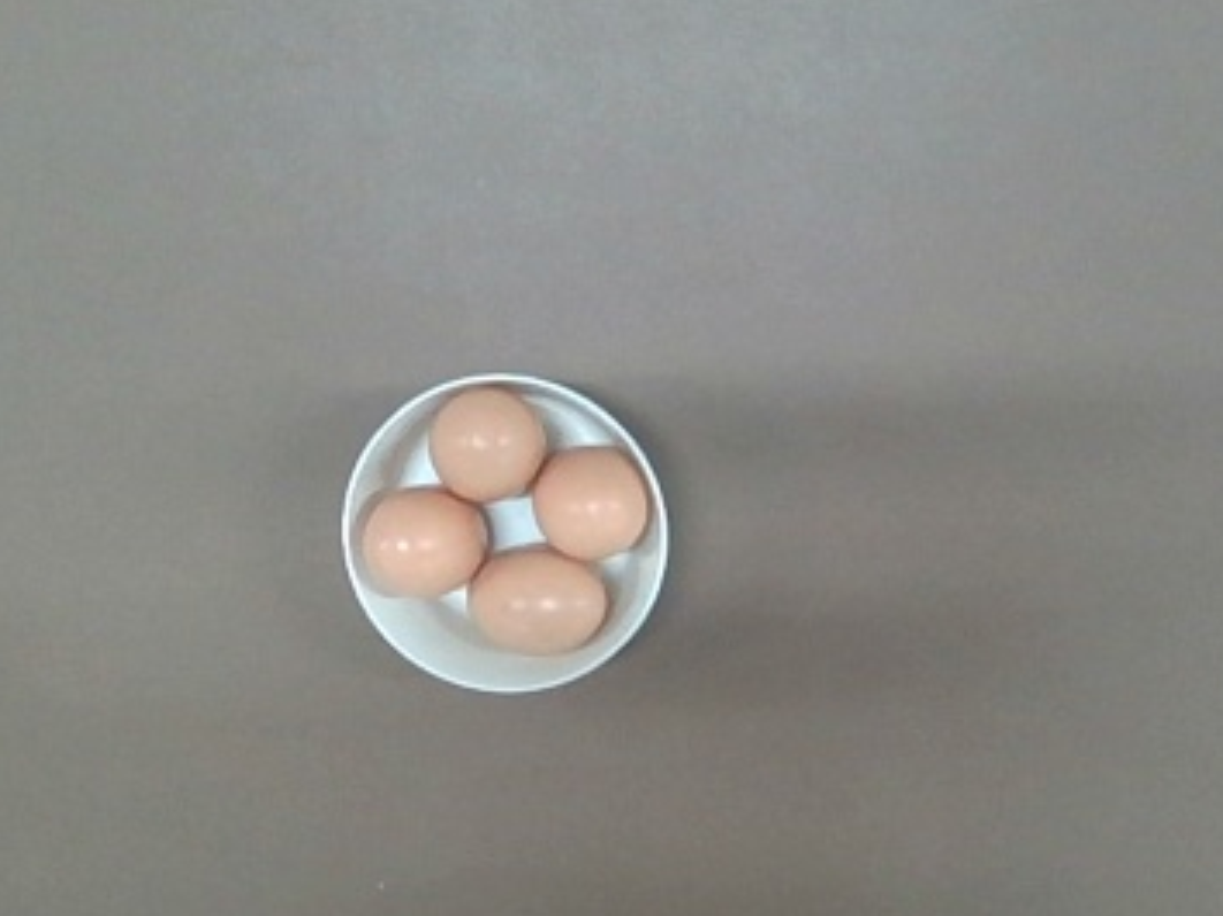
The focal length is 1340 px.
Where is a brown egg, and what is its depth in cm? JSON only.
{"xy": [540, 603], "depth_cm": 48.9}
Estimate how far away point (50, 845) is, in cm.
57.3
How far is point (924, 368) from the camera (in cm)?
51.2
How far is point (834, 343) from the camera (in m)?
0.51
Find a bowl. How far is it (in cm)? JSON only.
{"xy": [433, 634], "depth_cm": 50.9}
